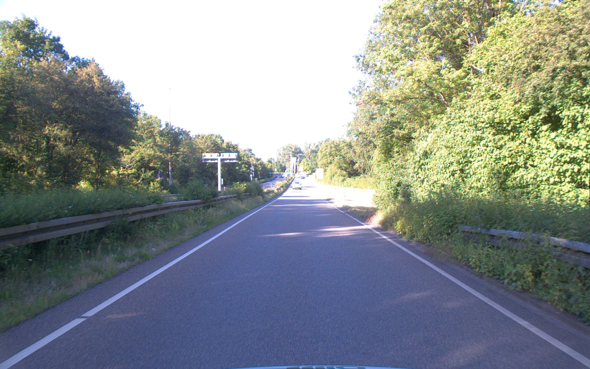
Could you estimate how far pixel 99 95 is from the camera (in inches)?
1266

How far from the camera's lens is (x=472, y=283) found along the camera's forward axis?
326 inches

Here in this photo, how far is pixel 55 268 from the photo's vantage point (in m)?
7.73

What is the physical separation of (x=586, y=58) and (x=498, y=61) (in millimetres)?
3045

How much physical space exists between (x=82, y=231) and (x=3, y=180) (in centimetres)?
2187

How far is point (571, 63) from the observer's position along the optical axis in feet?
35.7

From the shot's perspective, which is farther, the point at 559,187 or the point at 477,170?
the point at 477,170

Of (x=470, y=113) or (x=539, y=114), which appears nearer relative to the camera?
(x=539, y=114)

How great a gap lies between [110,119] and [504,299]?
31418 mm

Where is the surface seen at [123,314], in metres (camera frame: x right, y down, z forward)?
(-2.09, 1.50, 5.87)

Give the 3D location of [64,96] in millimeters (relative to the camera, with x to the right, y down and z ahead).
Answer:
(-14222, -4902, 30035)

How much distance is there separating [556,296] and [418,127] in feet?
71.6

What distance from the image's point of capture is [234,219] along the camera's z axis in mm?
21665

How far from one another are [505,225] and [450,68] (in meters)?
14.5

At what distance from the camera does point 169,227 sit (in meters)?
13.3

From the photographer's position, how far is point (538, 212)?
8.51 metres

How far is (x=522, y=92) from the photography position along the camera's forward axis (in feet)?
41.2

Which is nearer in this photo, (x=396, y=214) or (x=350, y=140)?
(x=396, y=214)

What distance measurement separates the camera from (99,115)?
32005mm

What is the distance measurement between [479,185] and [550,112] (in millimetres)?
2791

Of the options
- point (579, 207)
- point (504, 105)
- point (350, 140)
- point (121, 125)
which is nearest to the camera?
point (579, 207)

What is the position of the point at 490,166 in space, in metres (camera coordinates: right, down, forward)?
(5.39, -0.40, 14.02)

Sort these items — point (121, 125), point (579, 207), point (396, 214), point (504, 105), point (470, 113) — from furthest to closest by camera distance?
point (121, 125)
point (396, 214)
point (470, 113)
point (504, 105)
point (579, 207)
